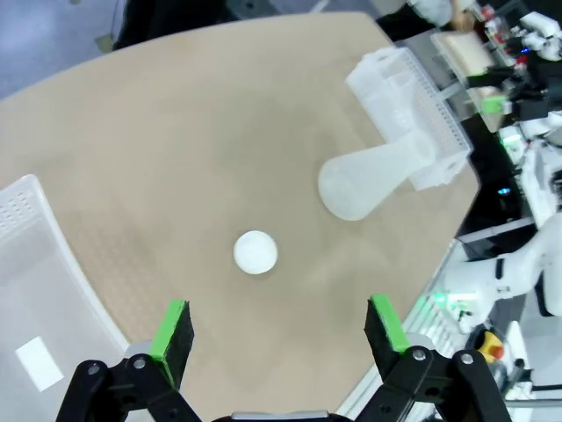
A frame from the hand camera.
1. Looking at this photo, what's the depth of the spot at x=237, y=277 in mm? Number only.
372
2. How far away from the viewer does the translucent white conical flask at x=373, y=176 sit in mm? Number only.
417
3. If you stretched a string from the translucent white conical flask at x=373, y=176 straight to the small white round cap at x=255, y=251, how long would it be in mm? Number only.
187
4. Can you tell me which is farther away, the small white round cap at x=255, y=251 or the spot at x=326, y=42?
spot at x=326, y=42
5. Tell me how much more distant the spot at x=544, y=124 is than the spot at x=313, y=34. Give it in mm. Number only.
639
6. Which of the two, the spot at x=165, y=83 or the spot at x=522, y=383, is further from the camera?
spot at x=522, y=383
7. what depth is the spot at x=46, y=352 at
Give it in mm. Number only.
236
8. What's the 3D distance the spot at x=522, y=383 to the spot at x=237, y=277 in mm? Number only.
1205
